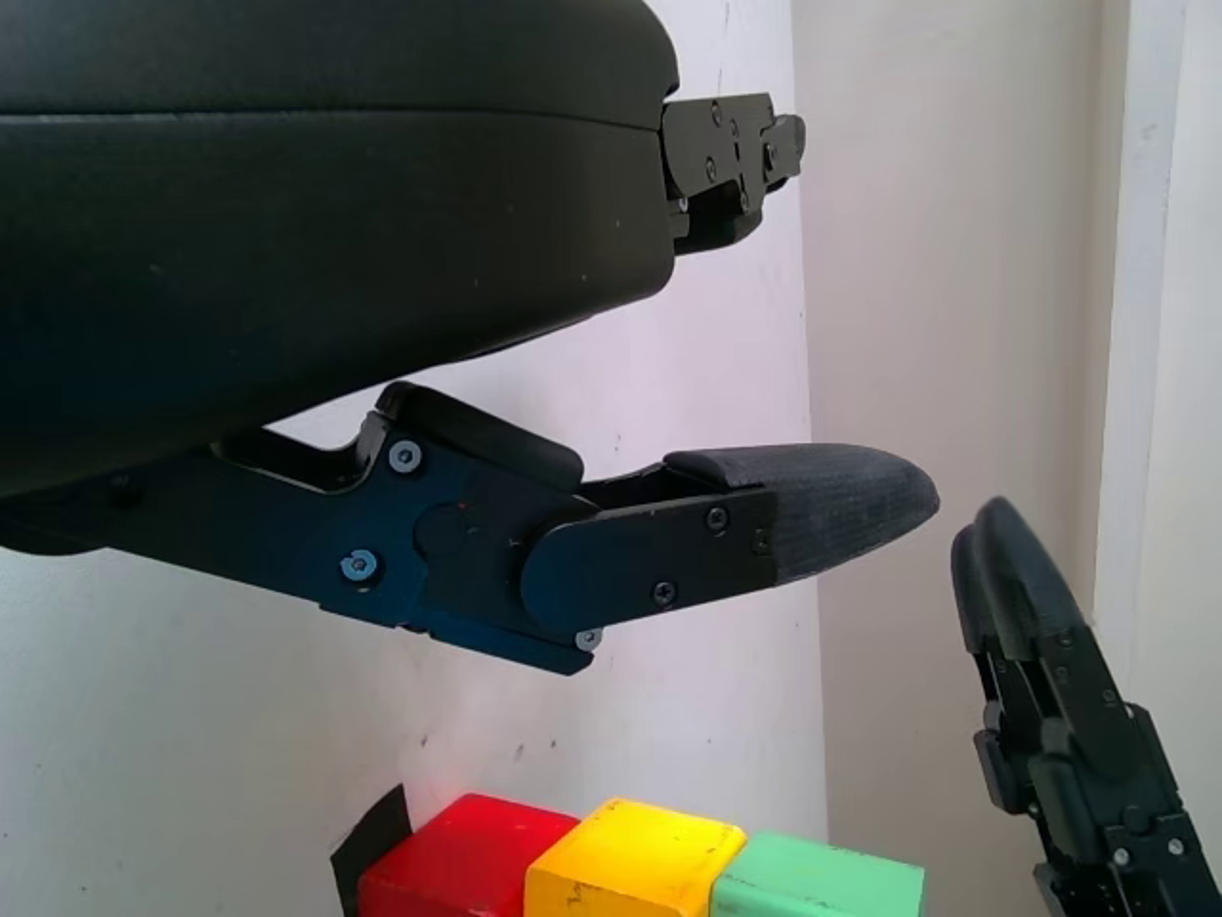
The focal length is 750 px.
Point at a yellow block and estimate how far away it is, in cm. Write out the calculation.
Location: (634, 860)
Edges: (539, 858), (732, 858)
Apparent size = 732 - 539 = 193 px
Actual size ≈ 5.0 cm
Distance from the camera = focal length × actual size / apparent size = 750 × 5.0 / 193 = 19.4 cm
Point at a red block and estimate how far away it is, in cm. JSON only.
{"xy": [464, 864], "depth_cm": 20.0}
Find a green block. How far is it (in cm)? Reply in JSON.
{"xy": [783, 877], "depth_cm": 18.4}
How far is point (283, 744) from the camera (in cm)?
18.0
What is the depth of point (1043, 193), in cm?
49.4
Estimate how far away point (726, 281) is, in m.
0.424
